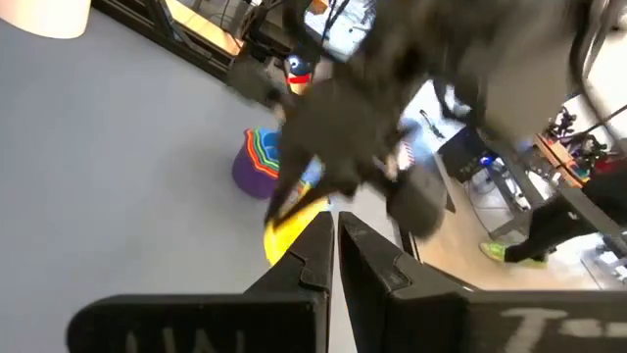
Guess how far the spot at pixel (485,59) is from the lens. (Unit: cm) The camera is separated from the spot at pixel (485,59) by 14.4 cm.
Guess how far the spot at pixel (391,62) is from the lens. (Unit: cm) The camera is separated from the spot at pixel (391,62) by 19.3 cm.
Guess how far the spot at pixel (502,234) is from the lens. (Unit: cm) The camera is separated from the spot at pixel (502,234) by 300.9 cm.
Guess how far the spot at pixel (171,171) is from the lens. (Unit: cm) The camera is separated from the spot at pixel (171,171) by 37.9 cm.
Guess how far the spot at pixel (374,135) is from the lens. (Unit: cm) The camera is separated from the spot at pixel (374,135) by 17.9 cm.
